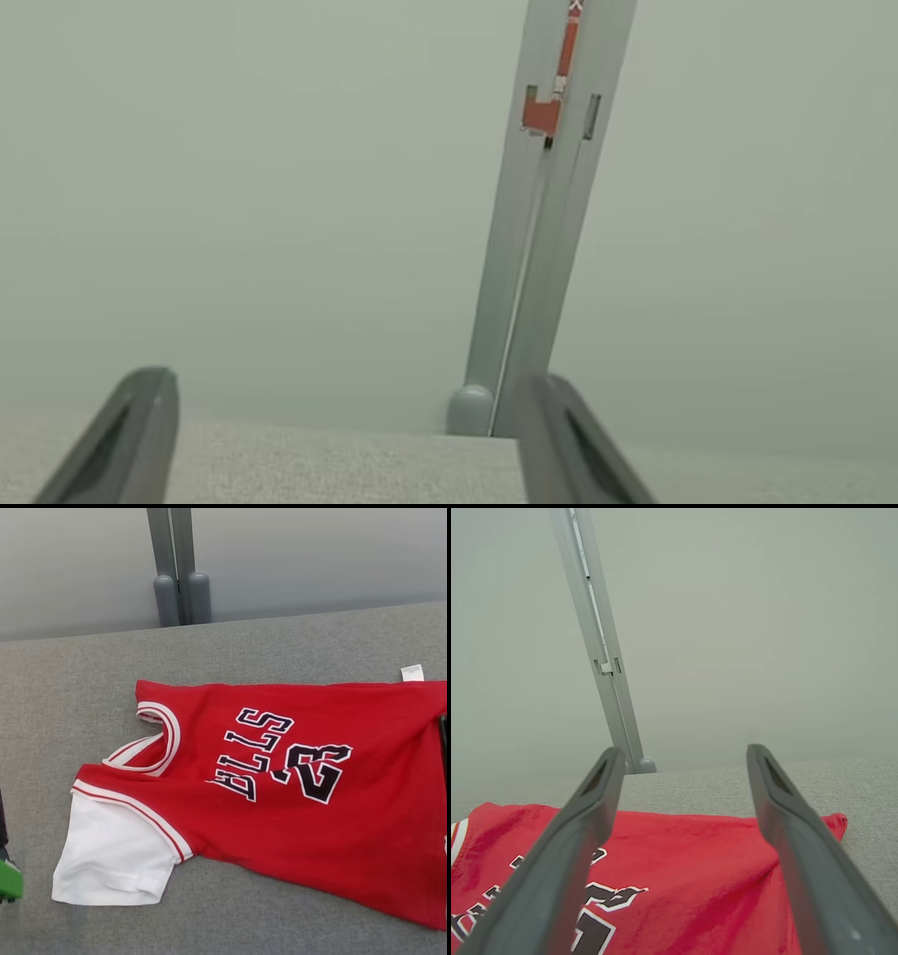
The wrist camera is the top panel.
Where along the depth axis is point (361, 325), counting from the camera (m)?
0.733 m or so.
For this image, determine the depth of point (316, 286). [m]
0.713 m from the camera.
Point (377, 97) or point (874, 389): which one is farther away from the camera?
point (874, 389)
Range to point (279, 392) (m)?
0.742 m from the camera.
